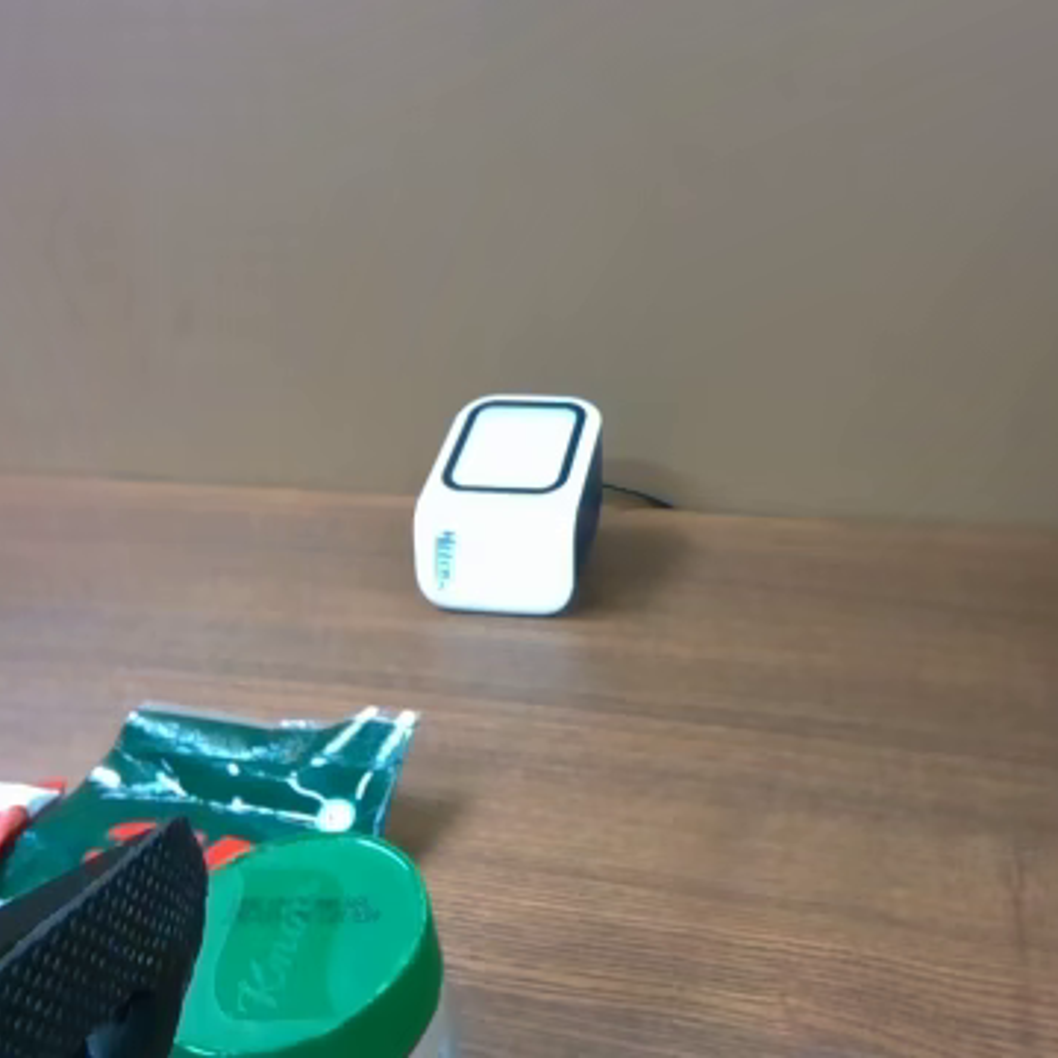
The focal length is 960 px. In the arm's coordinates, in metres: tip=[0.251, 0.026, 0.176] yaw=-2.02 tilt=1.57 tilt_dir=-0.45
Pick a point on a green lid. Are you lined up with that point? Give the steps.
Green lid: at (315, 980)
Spot straight below the gripper: below the image
Gap right in the image ≈ -0.081 m
Gap up in the image ≈ 0.080 m
Image right, in the arm's axes = (cos(yaw), sin(yaw)) = (cos(-2.02), sin(-2.02)) = (-0.434, -0.901)
Image up, in the arm's axes = (-sin(yaw), cos(yaw)) = (0.901, -0.434)
Move = gap right × image right + gap up × image up = -0.081 × (-0.434, -0.901) + 0.080 × (0.901, -0.434) = (0.107, 0.038) m
Target = tip + move = (0.251, 0.026) + (0.107, 0.038) = (0.358, 0.064) m
Length of the move = √(0.107² + 0.038²) = 0.114 m
Lined up (within 0.02 m)? 0.114 ≥ 0.02, so no
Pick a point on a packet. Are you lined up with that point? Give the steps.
Packet: at (298, 777)
Spot straight below the gripper: below the image
Gap right in the image ≈ -0.143 m
Gap up in the image ≈ 0.219 m
Image right, in the arm's axes = (cos(yaw), sin(yaw)) = (cos(-2.02), sin(-2.02)) = (-0.434, -0.901)
Image up, in the arm's axes = (-sin(yaw), cos(yaw)) = (0.901, -0.434)
Move = gap right × image right + gap up × image up = -0.143 × (-0.434, -0.901) + 0.219 × (0.901, -0.434) = (0.259, 0.034) m
Target = tip + move = (0.251, 0.026) + (0.259, 0.034) = (0.510, 0.060) m
Length of the move = √(0.259² + 0.034²) = 0.261 m
Lined up (within 0.02 m)? 0.261 ≥ 0.02, so no
